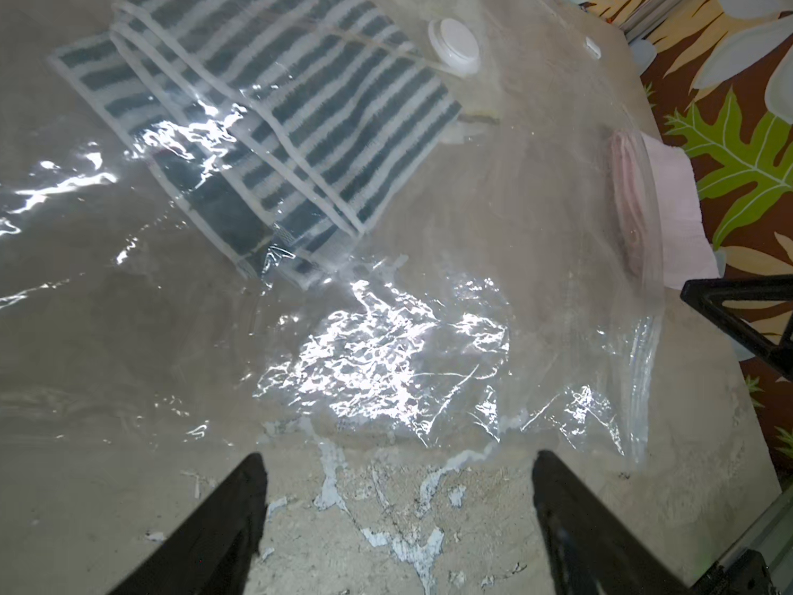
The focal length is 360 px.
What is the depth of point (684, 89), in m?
0.628
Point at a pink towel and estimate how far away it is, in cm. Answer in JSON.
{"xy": [690, 261], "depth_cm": 45.4}
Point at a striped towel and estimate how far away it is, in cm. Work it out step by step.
Position in the image: (279, 102)
Opposite edges: (164, 188), (370, 2)
Apparent size = sqrt((370 - 164)^2 + (188 - 2)^2) = 278 px
Actual size ≈ 19.0 cm
Distance = focal length * actual size / apparent size = 360 * 19.0 / 278 = 24.6 cm
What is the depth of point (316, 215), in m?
0.230
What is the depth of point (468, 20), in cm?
36.1
